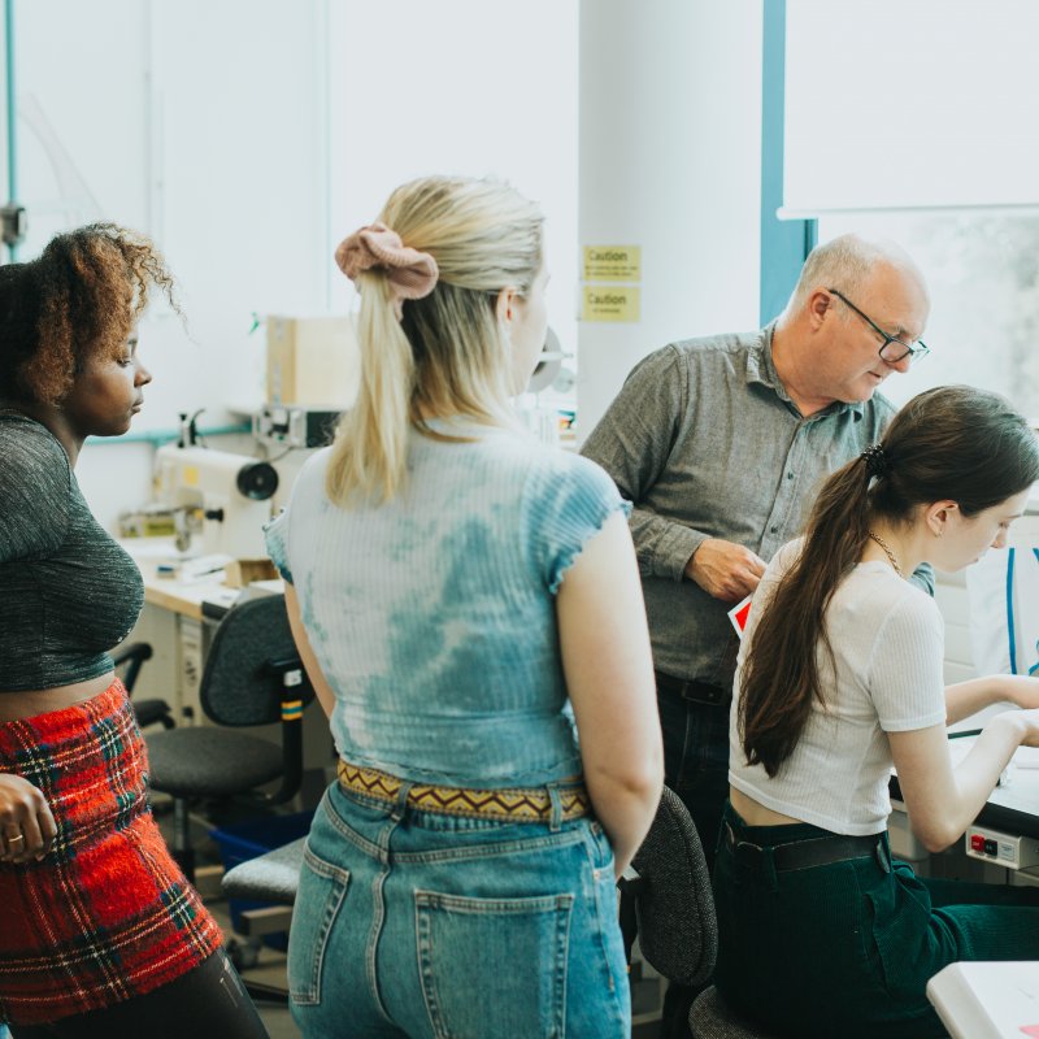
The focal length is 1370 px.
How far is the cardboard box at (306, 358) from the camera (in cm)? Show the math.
Edges: (312, 317), (312, 409)
True size: about 29.4 cm
Size in the image = 409 - 317 = 92 px
Distance from the camera = focal length * true size / size in the image = 1370 * 29.4 / 92 = 437.8 cm
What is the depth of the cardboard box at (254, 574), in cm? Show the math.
Edges: (224, 580), (276, 571)
True size: about 14.7 cm
Size in the image = sqrt((276 - 224)^2 + (580 - 571)^2) = 53 px
Distance from the camera = focal length * true size / size in the image = 1370 * 14.7 / 53 = 380.0 cm
